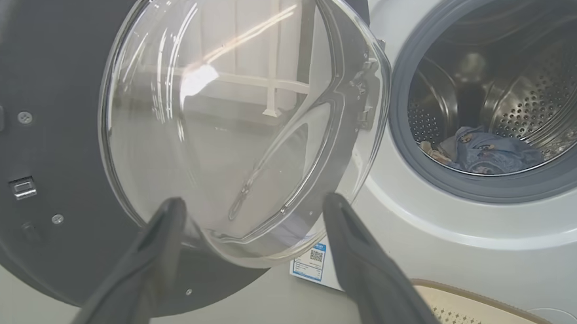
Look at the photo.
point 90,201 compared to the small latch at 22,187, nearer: The small latch at 22,187
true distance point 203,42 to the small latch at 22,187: 15.4 cm
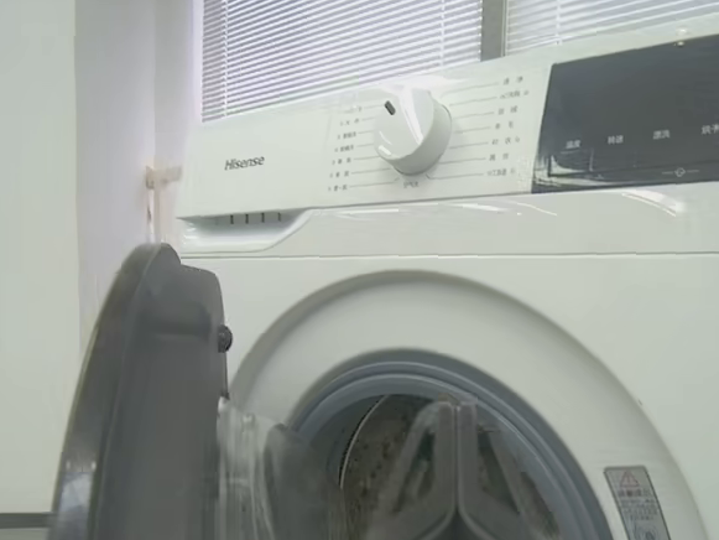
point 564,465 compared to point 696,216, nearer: Point 696,216
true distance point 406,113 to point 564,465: 24.5 cm
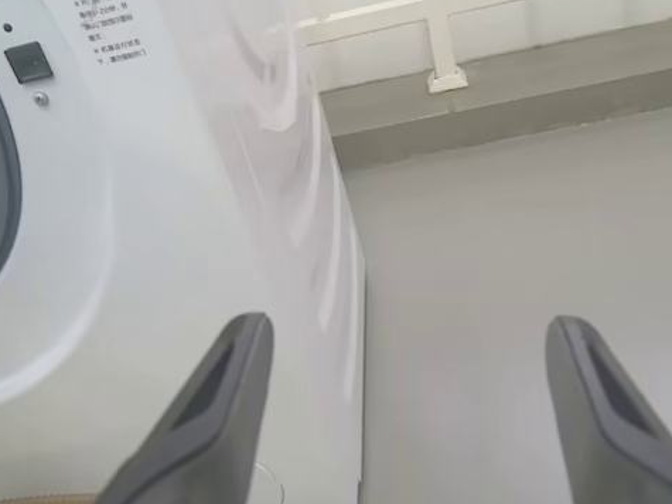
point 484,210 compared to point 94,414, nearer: Point 94,414
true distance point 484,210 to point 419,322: 23.9 cm
